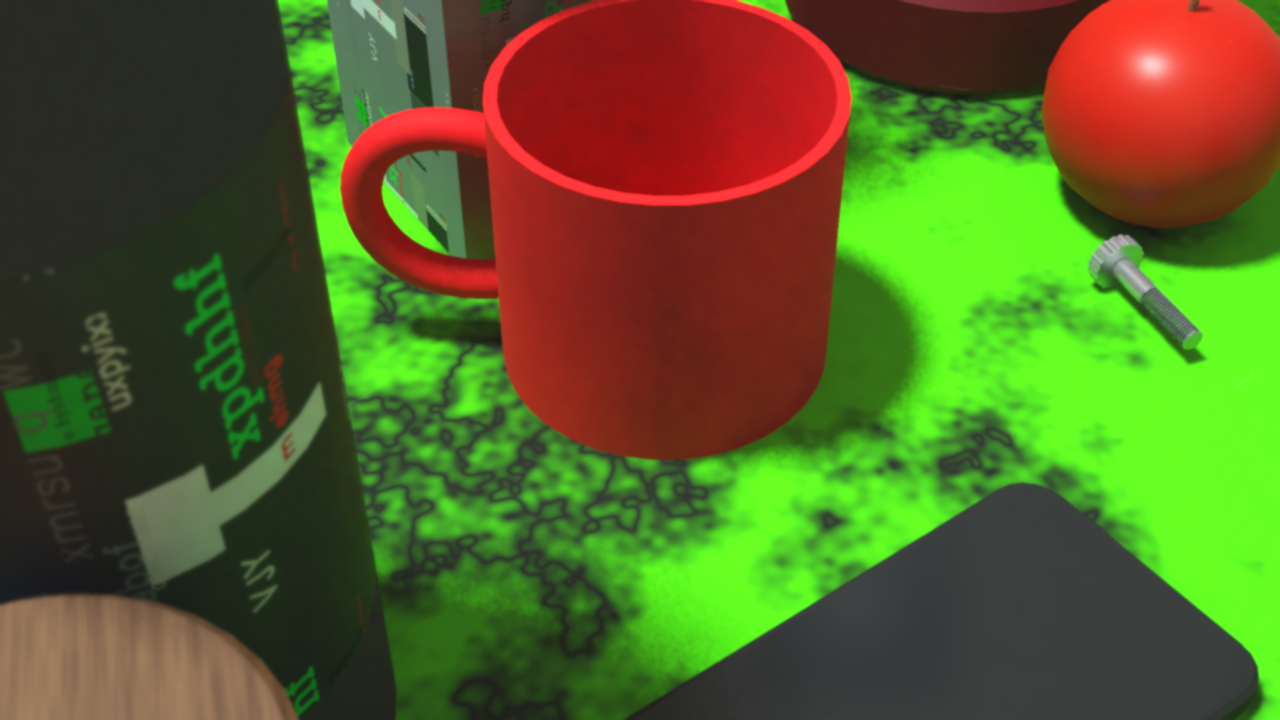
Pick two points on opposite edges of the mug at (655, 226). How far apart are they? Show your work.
True span ≈ 11.6 cm
Edges: (341, 195), (836, 244)
Apparent span = √((836 - 341)² + (244 - 195)²) = 497 px
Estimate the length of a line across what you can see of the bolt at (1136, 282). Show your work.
True span ≈ 3.6 cm
Edges: (1100, 246), (1197, 343)
Apparent span = √((1197 - 1100)² + (343 - 246)²) = 137 px
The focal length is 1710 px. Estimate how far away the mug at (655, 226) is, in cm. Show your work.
Distance from the camera = focal length · true span / apparent span = 1710 · 11.6 / 497 = 39.9 cm
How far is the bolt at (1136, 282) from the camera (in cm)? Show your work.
Distance from the camera = focal length · true span / apparent span = 1710 · 3.6 / 137 = 44.9 cm
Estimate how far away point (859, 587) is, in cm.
36.6
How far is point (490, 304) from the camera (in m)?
0.444
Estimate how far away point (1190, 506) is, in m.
0.393
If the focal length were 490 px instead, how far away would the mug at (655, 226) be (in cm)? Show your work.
Distance from the camera = focal length · true span / apparent span = 490 · 11.6 / 497 = 11.4 cm
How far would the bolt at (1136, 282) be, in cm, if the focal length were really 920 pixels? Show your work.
Distance from the camera = focal length · true span / apparent span = 920 · 3.6 / 137 = 24.2 cm
